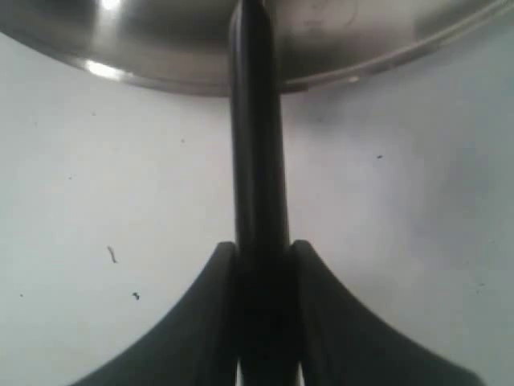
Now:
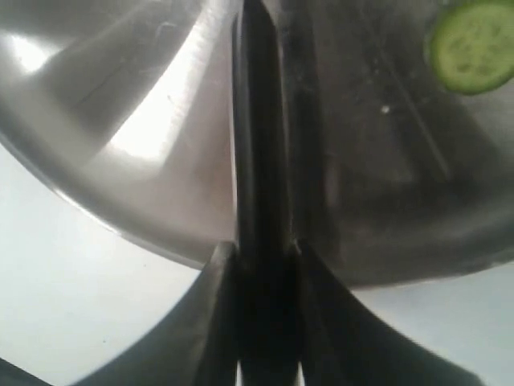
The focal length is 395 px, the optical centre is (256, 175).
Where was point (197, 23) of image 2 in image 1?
out of view
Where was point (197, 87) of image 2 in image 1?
out of view
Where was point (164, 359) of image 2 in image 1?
on the gripper
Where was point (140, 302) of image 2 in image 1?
[68, 231]
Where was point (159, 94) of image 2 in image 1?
out of view
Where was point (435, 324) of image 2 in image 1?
[408, 203]
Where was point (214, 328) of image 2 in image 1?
on the gripper
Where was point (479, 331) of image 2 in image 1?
[455, 205]
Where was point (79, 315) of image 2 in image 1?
out of view
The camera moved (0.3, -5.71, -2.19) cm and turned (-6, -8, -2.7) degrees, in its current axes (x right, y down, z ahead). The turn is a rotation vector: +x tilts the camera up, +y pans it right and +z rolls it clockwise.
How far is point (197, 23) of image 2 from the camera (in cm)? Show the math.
Match in image 1: out of view, so can't triangulate
Estimated depth ≈ 12.6 cm
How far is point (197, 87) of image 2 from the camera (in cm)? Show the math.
Match in image 1: out of view, so can't triangulate
Estimated depth ≈ 13.4 cm
